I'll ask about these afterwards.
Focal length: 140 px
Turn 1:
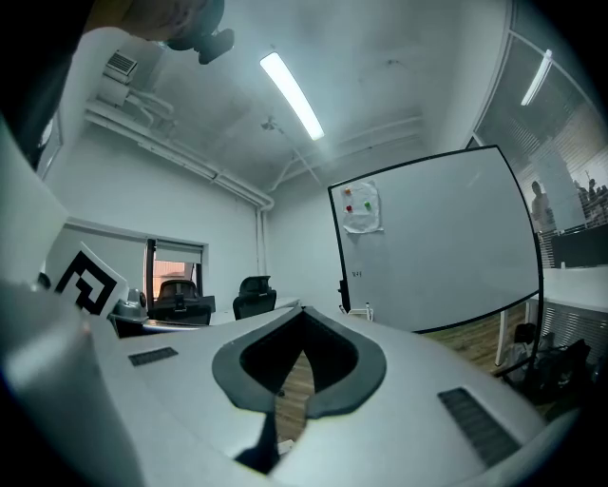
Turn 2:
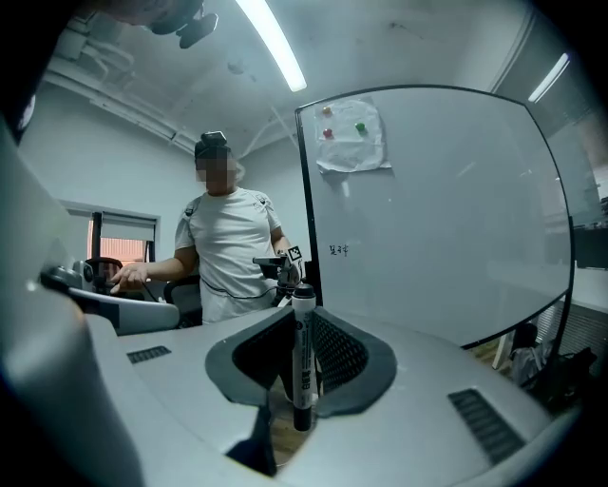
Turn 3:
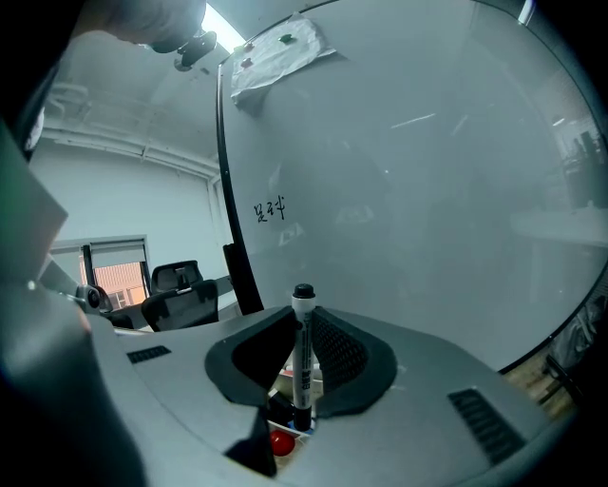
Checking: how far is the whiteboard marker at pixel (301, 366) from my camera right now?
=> 0.3 ft
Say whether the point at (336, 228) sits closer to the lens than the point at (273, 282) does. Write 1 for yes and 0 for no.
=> 1
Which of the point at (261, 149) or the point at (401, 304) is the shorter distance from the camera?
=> the point at (401, 304)
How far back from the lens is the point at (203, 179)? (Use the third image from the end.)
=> 6.9 ft
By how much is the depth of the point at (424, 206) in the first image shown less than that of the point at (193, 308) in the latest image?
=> 0.4 ft
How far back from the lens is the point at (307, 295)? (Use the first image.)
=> 8.8 ft
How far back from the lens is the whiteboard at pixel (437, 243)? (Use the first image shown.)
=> 1.8 ft
